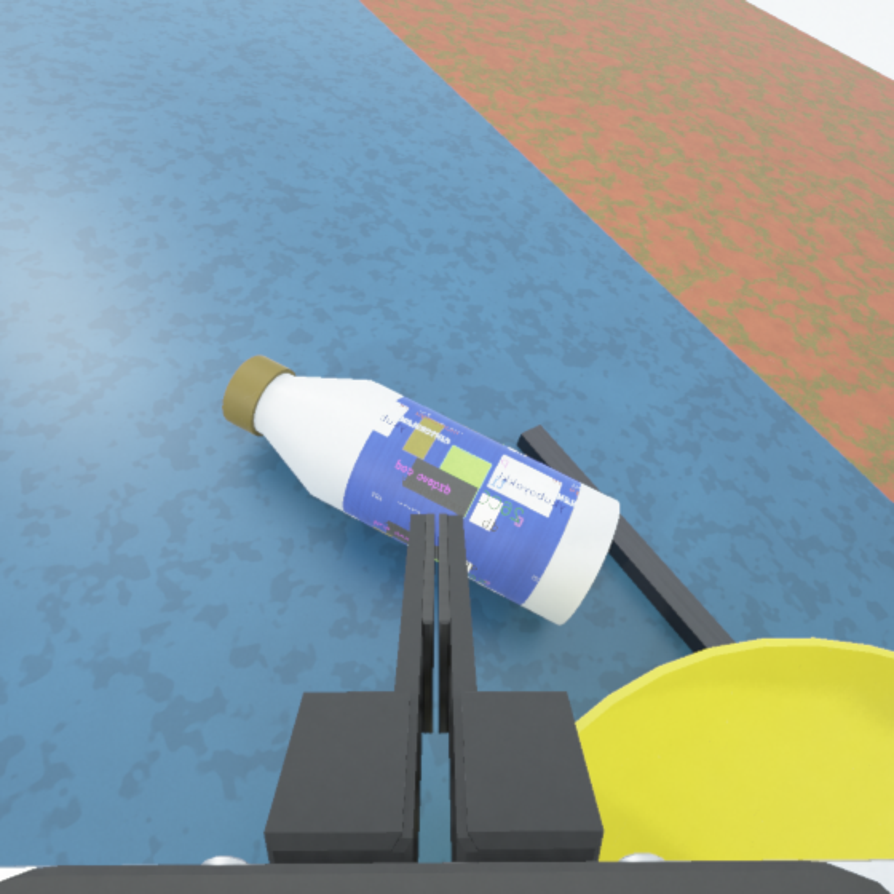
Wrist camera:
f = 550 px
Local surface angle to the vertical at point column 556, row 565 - 44 deg
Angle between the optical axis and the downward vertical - 37 deg
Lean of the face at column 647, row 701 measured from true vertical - 19 deg
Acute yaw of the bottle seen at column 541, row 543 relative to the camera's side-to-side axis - 26 deg
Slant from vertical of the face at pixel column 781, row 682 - 21 deg
